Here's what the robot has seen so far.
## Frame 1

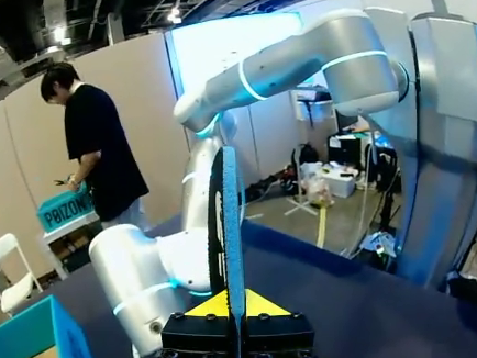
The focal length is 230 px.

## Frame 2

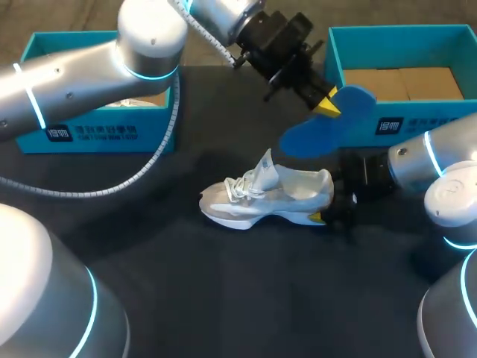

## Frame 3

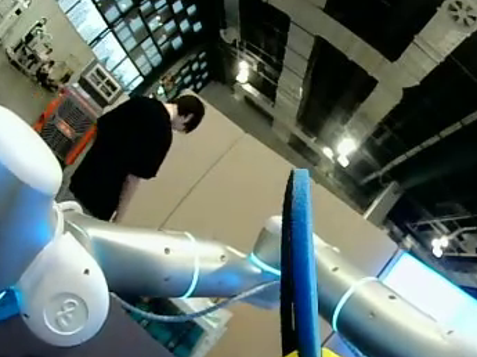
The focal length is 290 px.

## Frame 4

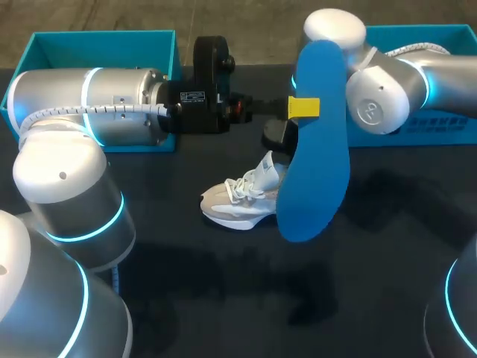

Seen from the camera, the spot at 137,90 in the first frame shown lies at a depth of 66.9 inches.
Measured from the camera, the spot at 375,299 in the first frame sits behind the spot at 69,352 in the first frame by 5.4 inches.
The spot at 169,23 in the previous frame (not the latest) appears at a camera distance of 311.0 inches.
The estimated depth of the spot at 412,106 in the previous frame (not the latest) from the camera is 219.6 inches.
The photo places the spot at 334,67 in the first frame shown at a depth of 12.2 inches.
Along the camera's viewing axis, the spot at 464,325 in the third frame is 46.0 inches out.
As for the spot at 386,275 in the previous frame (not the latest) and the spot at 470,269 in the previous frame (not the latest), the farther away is the spot at 470,269 in the previous frame (not the latest).
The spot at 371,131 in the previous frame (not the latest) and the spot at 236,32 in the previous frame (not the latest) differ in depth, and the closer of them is the spot at 371,131 in the previous frame (not the latest).
